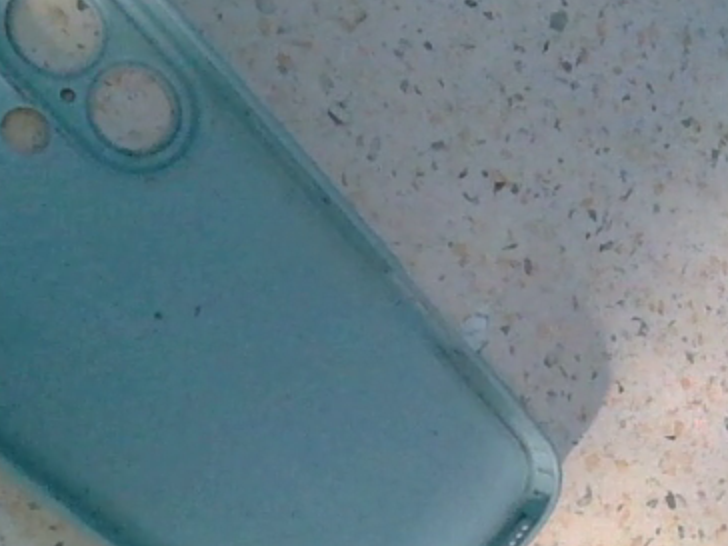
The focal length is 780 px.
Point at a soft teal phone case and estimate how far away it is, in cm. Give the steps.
Location: (119, 337)
Edge pixels: (24, 473), (291, 139)
Span in pixels = sqrt((291 - 24)^2 + (473 - 139)^2) = 428 px
Physical span ≈ 7.6 cm
Depth = focal length * physical span / span in pixels = 780 * 7.6 / 428 = 13.9 cm
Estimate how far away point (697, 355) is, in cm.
19.5
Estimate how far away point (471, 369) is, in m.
0.165
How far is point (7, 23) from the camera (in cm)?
12.9
